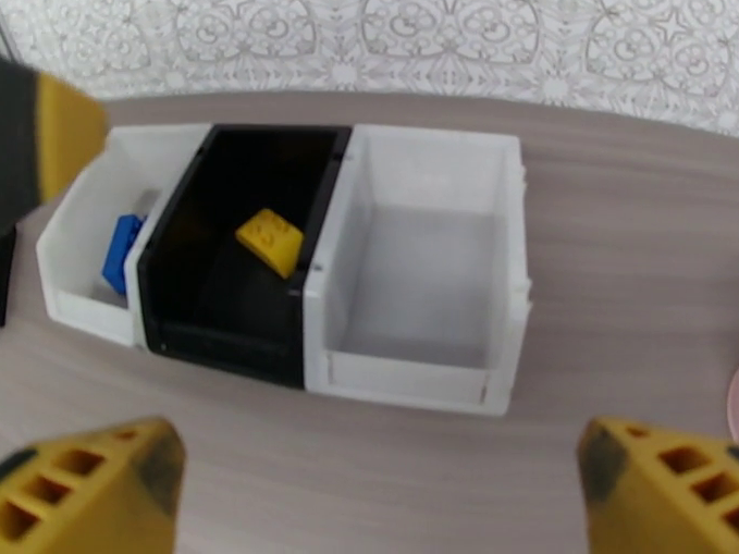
### How far should the hand move laterally to line up with the black bin at (219, 309)? Answer in centimetres. Count right as positive.
-12.9

### Question for the scene: gripper goes 30 cm ahead in its facing direction — is the black bin at (219, 309) still beyond it? Answer yes or no.
no

